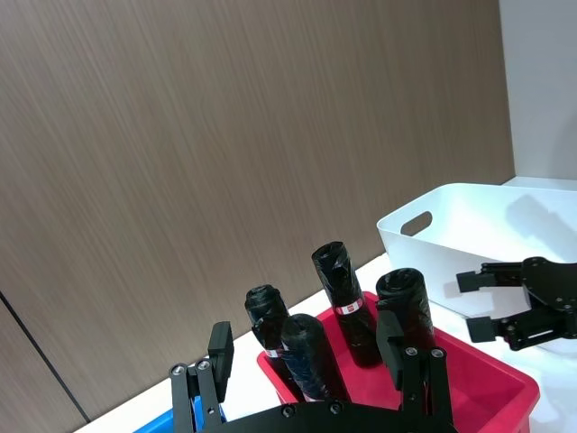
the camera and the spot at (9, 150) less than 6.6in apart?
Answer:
No
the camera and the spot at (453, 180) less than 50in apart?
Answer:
Yes
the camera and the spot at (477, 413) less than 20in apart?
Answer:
Yes
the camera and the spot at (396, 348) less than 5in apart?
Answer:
No
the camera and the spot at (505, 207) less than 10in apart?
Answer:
No
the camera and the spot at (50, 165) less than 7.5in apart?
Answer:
No
